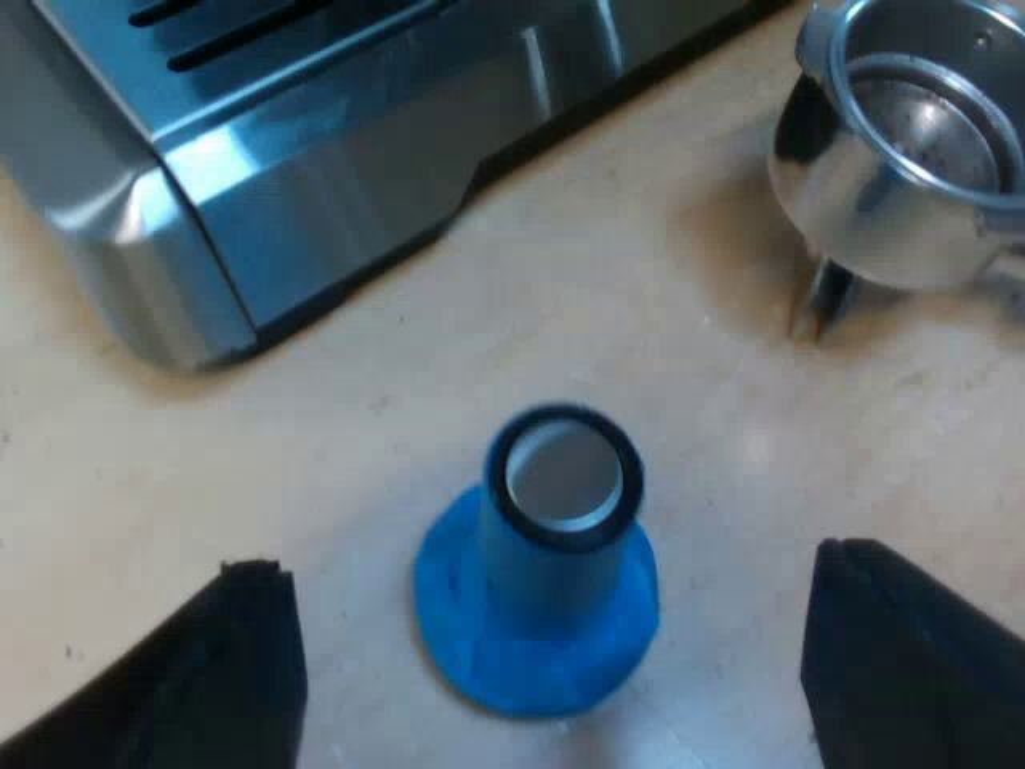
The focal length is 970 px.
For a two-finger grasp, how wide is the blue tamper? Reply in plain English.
In reality, the blue tamper is 4.9 cm wide.
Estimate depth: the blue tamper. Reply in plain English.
The distance from the camera to the blue tamper is 15.2 cm.
